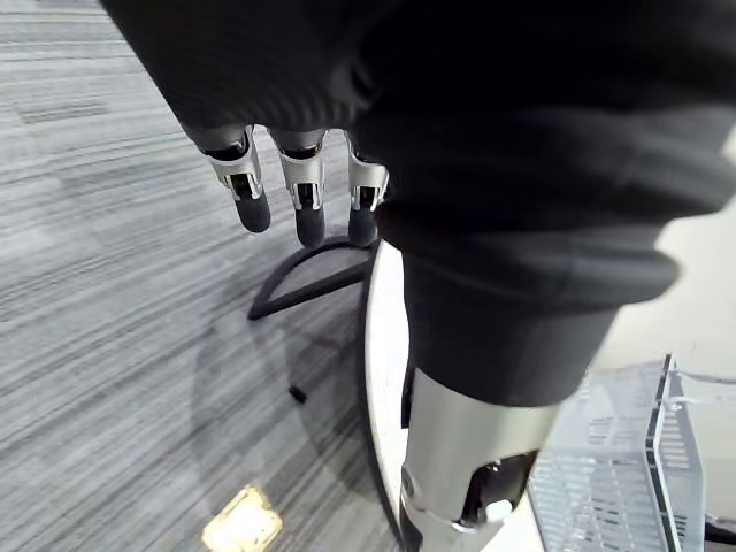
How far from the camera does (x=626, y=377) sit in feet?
2.14

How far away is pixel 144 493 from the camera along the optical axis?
0.57 m

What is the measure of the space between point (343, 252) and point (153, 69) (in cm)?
92.0

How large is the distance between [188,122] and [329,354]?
2.722 ft

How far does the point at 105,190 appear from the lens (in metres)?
0.63

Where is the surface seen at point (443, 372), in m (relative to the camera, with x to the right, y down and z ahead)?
(0.011, 0.013, 0.055)

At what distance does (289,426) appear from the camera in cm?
77.2

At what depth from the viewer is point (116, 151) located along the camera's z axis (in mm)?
652

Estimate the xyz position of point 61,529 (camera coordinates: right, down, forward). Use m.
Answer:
(-0.453, 0.349, 0.498)

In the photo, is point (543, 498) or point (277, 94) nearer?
point (277, 94)

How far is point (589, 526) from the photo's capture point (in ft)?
1.75

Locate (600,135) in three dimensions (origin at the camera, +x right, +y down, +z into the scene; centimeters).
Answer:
(2.8, -1.9, 4.3)

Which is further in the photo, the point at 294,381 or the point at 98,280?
the point at 294,381

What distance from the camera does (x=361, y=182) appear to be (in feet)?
0.46

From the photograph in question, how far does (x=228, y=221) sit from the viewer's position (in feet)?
2.54

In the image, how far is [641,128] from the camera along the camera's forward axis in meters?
0.04

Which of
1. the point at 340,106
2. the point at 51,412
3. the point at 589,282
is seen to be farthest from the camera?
the point at 51,412

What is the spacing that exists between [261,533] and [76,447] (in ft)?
1.20

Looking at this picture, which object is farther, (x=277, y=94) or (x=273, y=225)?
(x=273, y=225)

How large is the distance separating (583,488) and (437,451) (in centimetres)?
62.2

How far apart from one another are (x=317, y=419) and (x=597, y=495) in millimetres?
558

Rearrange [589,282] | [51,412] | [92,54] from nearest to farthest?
[589,282] < [51,412] < [92,54]

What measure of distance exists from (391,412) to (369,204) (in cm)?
35.2
